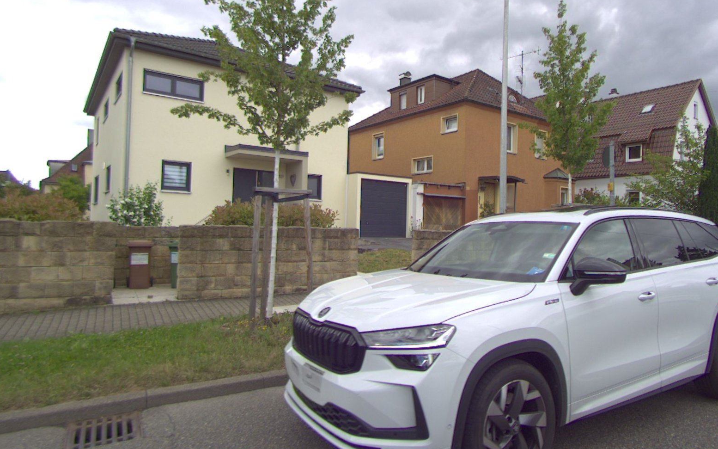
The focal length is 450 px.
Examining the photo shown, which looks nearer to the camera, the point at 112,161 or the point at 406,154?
the point at 112,161

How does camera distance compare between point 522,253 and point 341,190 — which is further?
point 341,190

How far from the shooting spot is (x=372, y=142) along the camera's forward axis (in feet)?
89.8

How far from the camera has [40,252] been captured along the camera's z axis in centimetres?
715

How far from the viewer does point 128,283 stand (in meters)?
9.00

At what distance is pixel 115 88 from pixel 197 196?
5116 mm

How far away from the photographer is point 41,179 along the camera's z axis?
46.5 m

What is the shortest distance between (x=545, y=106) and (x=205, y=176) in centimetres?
1176

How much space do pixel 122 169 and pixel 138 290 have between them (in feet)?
24.8

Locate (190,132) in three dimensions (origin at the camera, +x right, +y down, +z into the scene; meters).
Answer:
(-5.88, -3.07, 15.91)

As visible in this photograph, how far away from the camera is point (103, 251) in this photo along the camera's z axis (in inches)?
296

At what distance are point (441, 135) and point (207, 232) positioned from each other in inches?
640

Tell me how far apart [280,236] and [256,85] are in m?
4.15

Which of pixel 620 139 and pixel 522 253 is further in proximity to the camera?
pixel 620 139

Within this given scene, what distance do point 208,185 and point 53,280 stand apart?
9.31 metres

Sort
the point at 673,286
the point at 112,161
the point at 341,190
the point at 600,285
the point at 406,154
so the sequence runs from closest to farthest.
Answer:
the point at 600,285 → the point at 673,286 → the point at 112,161 → the point at 341,190 → the point at 406,154

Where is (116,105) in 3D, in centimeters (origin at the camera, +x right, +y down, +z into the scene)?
(-802, -379, 1519)

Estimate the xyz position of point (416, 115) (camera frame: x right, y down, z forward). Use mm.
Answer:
(3036, -5573, 23922)

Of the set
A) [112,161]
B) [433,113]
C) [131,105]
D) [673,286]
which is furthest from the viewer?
[433,113]

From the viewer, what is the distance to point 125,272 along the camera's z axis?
30.5 ft

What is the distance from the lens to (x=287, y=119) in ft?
20.0

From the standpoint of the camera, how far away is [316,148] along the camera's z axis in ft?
61.3

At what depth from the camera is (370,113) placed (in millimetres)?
29373
